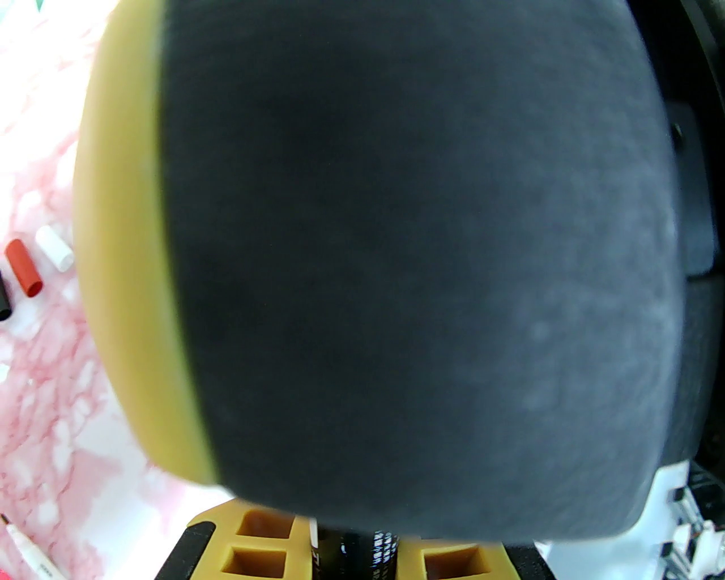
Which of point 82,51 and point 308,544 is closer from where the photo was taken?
point 308,544

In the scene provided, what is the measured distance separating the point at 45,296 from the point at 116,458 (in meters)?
0.106

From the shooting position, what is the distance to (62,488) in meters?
0.138

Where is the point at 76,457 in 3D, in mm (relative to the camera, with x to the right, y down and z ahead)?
(-151, 91, 150)

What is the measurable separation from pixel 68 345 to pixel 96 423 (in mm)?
48

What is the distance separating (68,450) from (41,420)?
0.024 meters

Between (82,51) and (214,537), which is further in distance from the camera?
(82,51)

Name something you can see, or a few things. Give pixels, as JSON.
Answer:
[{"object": "held pen", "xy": [358, 559]}]

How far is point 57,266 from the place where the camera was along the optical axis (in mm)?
175

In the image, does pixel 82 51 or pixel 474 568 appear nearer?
pixel 474 568

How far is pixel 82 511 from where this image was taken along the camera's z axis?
0.138 m

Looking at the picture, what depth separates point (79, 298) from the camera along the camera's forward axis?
0.604 feet

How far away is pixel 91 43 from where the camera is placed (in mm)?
252

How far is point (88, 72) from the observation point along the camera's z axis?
0.787 ft

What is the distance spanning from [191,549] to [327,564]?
0.026 m

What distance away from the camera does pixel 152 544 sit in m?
0.150

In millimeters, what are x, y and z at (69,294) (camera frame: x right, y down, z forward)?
(-170, 2, 182)

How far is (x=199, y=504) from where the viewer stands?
0.173 meters
